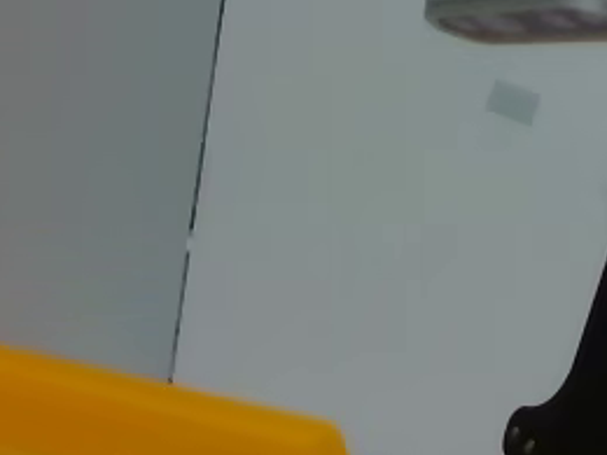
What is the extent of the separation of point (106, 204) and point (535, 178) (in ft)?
0.848

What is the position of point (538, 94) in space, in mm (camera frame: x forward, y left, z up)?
(861, -142, 81)

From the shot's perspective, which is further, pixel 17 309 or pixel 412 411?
pixel 412 411

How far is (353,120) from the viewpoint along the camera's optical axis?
0.899 meters

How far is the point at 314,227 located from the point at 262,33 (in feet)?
0.428

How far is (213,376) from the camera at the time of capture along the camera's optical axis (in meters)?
0.932

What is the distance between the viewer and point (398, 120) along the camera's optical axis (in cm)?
88.9

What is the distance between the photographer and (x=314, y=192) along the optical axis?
2.980 feet

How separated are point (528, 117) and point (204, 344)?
258 mm

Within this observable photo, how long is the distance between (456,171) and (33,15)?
0.946 ft

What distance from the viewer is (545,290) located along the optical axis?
0.861m

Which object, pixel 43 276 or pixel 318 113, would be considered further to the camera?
pixel 318 113

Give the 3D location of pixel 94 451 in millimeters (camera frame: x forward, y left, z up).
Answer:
(548, 80, -86)

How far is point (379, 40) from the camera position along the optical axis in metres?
0.892

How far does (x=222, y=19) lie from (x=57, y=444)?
1.421 ft

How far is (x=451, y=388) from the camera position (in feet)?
2.888

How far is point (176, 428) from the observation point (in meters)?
0.536

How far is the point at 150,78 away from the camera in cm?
85.1

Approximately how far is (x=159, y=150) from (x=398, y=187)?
0.150 meters

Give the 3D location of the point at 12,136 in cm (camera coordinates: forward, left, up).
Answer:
(72.5, 14.8, 4.7)
